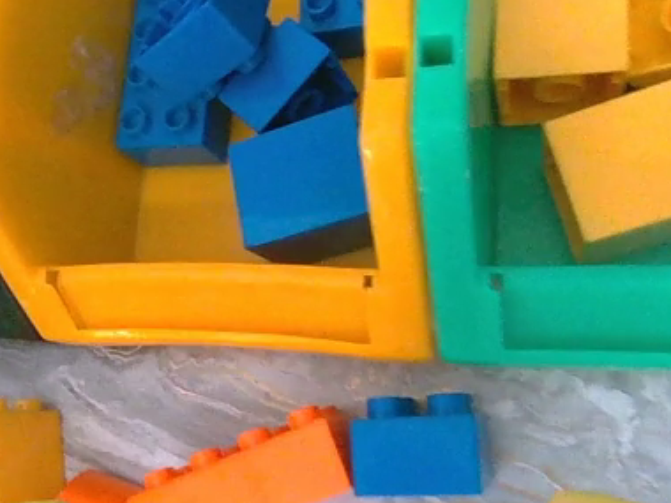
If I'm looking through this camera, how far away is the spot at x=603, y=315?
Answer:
15.1 cm
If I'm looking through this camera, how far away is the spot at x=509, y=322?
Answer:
15.7 cm
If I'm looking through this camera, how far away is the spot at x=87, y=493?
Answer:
21.0 cm
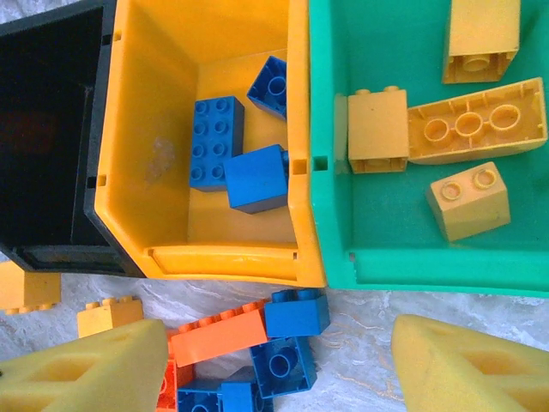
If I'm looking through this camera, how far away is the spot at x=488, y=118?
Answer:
17.5 cm
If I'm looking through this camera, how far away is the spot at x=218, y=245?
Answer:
20.6 cm
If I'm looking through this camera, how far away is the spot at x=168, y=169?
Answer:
23.0 cm
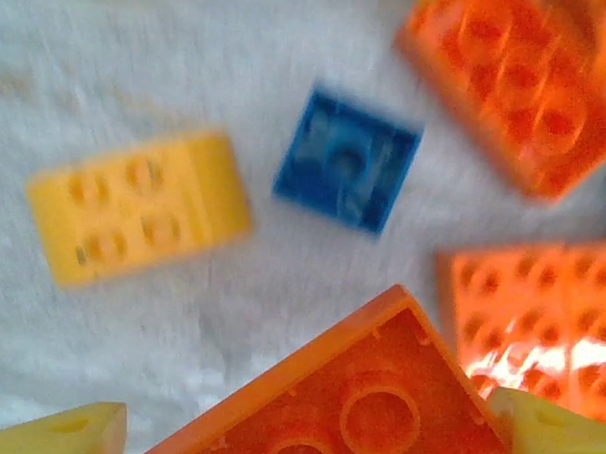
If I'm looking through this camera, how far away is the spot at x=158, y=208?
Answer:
13.9 cm
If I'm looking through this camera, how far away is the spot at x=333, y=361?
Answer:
8.2 cm
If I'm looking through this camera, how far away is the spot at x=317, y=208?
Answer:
13.6 cm
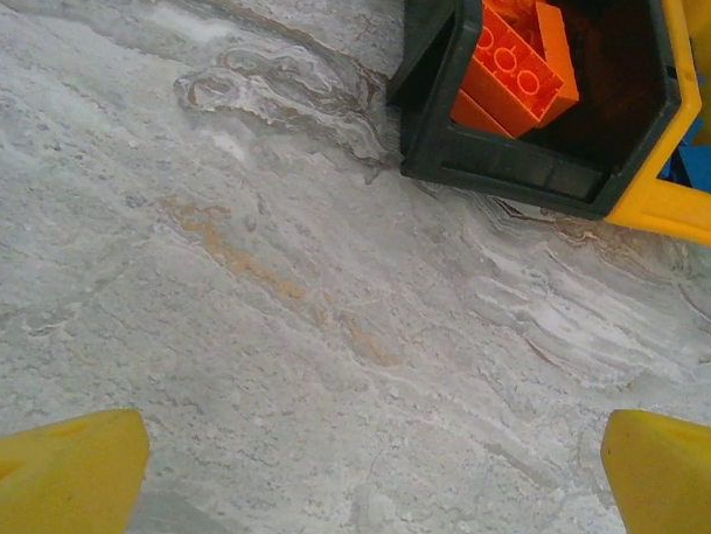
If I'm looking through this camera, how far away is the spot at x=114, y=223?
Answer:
18.6 cm
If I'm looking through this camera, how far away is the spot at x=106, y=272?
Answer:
18.0 cm
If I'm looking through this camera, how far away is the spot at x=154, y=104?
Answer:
20.3 cm
